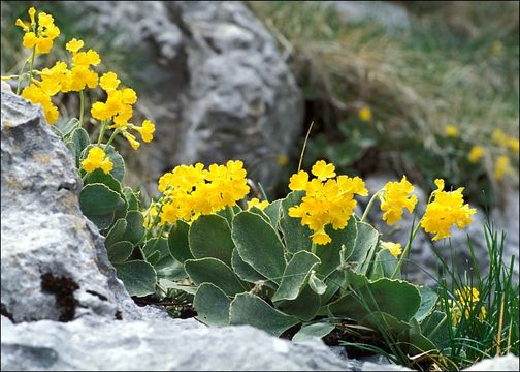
Prompt: Give me the range from the camera to the flower stem located at <405, 251>. Round it.
Response: 94 centimeters.

Prompt: Need depth of the flower head located at <325, 199> from the camera. Round it.
Response: 91 centimeters.

Prompt: how far away is the rosette of leaves located at <296, 275> from the camera in this shot
Round it.
Response: 92 centimeters.

Prompt: For the log: distance between the grey-green leaf located at <259, 245> and the flower head located at <325, 199>? Round it.
Response: 7 centimeters.

Prompt: Please tell me the depth of the green leaf located at <380, 300> as seen from the camera. Round it.
Response: 92 centimeters.

Prompt: What's the z-distance of the yellow flower cluster located at <201, 190> from the camera? Round it.
Response: 94 centimeters.

Prompt: The rosette of leaves located at <296, 275> and the surface at <294, 287>: distance? Round it.
Response: 1 centimeter.

